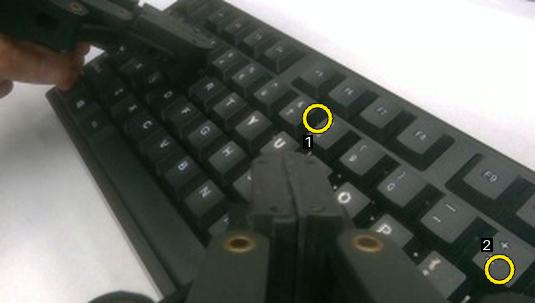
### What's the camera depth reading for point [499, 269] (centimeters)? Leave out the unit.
11.6

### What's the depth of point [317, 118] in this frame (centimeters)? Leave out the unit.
16.9

